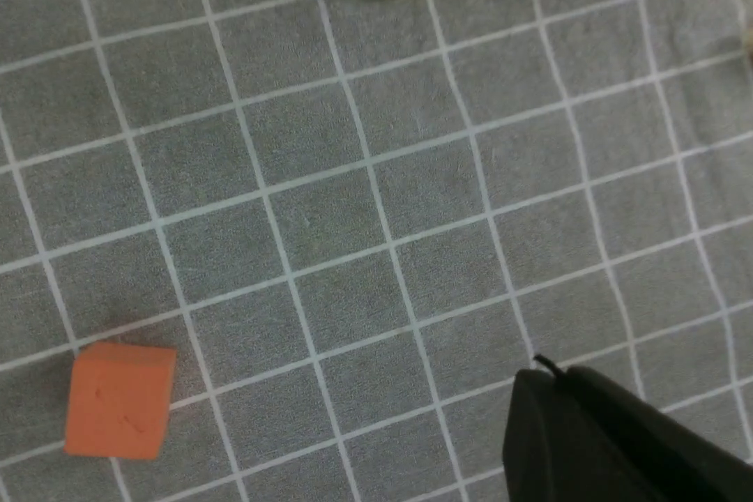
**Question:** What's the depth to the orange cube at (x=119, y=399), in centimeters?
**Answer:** 23.8 cm

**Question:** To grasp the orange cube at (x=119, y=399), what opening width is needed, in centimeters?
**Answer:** 3.8 cm

